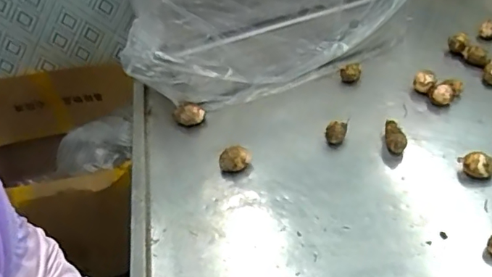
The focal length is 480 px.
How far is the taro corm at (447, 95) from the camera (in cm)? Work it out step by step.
Endpoints: (428, 93), (461, 93)
Physical size: about 5.7 cm
Size in pixels = 461 - 428 = 33 px
Distance = focal length * physical size / size in pixels = 480 * 5.7 / 33 = 82.9 cm
